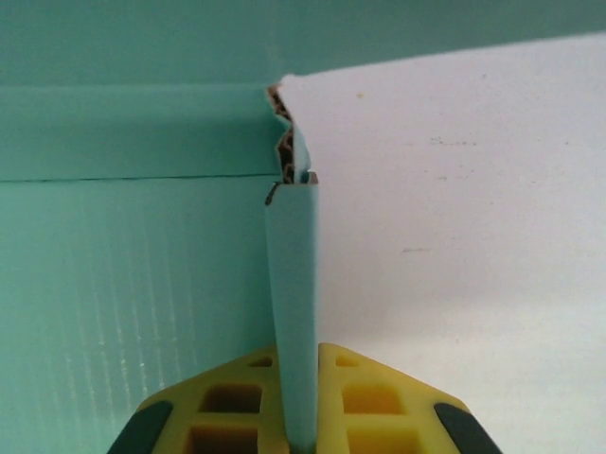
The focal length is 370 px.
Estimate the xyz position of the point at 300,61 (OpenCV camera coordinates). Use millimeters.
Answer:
(-1, -45, 102)

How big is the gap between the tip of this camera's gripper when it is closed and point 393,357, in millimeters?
34

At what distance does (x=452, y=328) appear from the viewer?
114mm

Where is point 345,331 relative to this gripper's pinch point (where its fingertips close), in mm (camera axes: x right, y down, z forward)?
(11, -4, 18)

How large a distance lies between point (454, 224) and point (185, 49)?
91mm

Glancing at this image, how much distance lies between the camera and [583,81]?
0.11m

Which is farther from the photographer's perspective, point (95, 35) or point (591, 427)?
point (591, 427)

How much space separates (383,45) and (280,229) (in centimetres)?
7.5

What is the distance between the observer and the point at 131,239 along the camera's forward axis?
4.17 inches

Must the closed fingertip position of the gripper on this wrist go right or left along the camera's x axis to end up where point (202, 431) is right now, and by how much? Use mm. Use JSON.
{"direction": "left", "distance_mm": 18}

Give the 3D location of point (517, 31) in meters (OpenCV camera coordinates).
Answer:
(0.060, -0.055, 0.104)

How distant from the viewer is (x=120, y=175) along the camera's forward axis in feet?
0.34

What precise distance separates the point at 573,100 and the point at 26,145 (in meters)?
0.16

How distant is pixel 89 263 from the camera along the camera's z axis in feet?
0.35

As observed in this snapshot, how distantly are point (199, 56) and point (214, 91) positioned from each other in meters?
0.01

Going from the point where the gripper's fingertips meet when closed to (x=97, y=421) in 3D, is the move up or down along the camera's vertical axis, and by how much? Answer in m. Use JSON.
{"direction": "down", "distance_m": 0.024}

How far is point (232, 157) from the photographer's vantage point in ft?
0.34

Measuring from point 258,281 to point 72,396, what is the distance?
6.7cm

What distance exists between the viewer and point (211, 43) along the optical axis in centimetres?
10.0

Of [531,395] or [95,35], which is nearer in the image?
[95,35]

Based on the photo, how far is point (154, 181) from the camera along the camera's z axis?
0.10 meters

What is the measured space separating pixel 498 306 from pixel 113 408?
123 mm

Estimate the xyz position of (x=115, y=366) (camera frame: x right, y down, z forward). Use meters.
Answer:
(-0.057, 0.042, 0.111)

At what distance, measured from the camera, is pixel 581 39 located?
10.5cm
